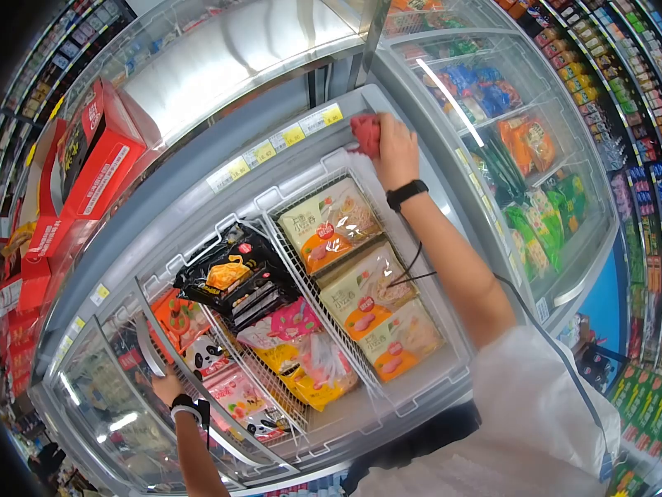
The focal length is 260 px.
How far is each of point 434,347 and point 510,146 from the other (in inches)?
33.54

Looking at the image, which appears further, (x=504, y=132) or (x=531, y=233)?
(x=504, y=132)

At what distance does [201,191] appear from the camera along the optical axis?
0.448 metres

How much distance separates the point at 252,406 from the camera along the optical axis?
2.198 ft

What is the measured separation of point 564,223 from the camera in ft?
2.243

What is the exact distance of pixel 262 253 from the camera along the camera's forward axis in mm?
645

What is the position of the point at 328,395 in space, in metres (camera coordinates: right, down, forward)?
(-0.018, 0.488, 0.750)

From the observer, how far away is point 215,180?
17.59 inches

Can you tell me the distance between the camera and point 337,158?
577 mm

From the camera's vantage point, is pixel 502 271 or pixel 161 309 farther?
pixel 161 309

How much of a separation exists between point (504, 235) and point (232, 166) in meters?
0.592

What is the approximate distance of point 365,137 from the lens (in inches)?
13.74

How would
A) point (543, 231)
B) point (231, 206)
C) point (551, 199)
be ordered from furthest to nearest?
point (551, 199)
point (543, 231)
point (231, 206)

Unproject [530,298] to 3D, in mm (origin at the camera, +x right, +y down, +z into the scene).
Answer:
(513, 126, 499)

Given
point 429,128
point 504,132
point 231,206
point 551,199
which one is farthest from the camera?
point 504,132

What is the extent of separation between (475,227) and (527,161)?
628mm

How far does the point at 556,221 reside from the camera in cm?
63.3

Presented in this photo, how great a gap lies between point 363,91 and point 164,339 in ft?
2.295

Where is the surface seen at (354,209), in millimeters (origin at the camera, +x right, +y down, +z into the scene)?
(65, -110, 715)

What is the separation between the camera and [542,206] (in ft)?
2.106

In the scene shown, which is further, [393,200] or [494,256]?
[494,256]

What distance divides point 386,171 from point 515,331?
28.3 cm

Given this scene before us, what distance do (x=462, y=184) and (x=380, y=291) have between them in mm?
379
